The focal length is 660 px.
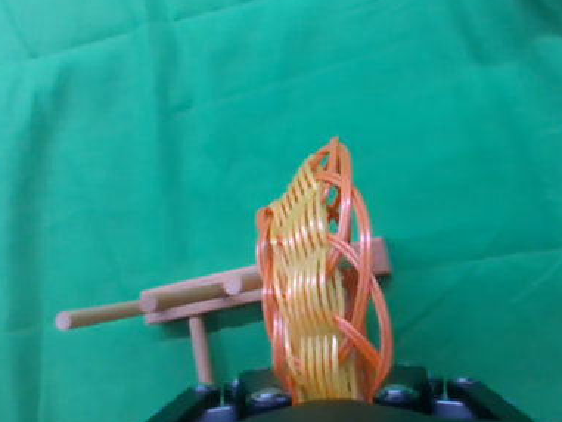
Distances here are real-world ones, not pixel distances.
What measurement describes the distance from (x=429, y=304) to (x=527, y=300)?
2.11 inches

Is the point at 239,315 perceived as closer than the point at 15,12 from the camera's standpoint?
Yes

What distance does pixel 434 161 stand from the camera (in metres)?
0.377

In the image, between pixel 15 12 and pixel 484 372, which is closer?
pixel 484 372

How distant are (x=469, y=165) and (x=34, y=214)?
29.2 centimetres

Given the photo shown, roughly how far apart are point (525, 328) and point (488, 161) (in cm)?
9.4

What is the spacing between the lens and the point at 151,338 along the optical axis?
43.9cm

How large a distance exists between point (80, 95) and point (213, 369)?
20.3 centimetres

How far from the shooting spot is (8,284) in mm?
477

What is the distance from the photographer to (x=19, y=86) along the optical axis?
0.479 m

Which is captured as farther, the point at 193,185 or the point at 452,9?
the point at 193,185

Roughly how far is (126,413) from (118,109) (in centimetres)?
19.7

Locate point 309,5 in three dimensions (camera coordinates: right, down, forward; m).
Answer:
(0.017, -0.126, 0.407)

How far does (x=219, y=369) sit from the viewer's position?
422 mm

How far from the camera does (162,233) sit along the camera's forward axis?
43.8 centimetres

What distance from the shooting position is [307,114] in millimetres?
406

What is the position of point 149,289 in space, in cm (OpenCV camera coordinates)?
(-7.9, 4.8, 41.8)

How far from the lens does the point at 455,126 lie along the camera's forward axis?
373 millimetres

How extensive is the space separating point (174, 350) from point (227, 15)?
215mm

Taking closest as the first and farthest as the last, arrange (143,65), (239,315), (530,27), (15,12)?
(530,27)
(239,315)
(143,65)
(15,12)

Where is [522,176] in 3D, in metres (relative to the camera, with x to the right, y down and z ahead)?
(0.134, -0.019, 0.360)

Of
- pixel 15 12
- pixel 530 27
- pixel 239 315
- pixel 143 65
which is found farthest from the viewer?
pixel 15 12

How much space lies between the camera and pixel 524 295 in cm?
35.8
